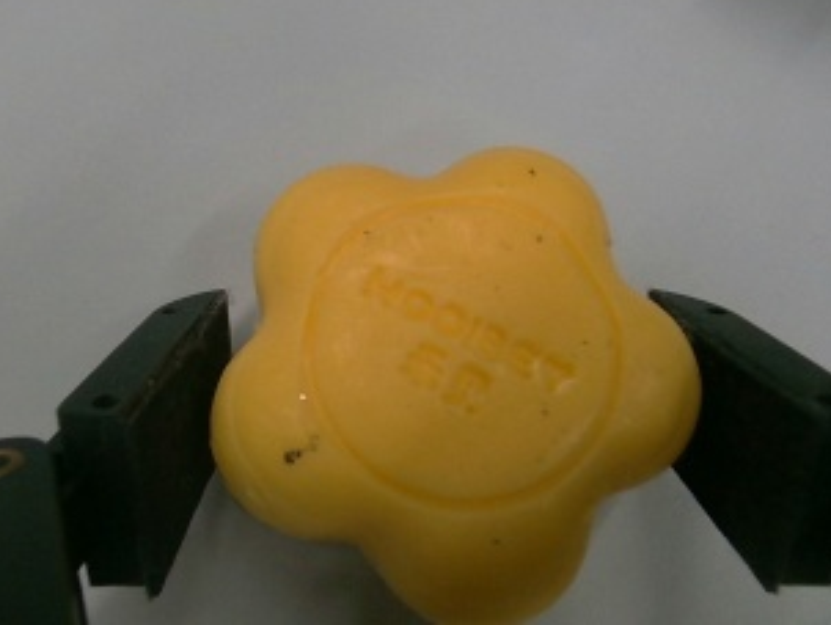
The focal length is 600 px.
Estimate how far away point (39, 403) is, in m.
0.103
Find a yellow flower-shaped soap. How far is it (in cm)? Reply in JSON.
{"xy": [458, 392], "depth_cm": 7.1}
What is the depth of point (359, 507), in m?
0.069
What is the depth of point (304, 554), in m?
0.098
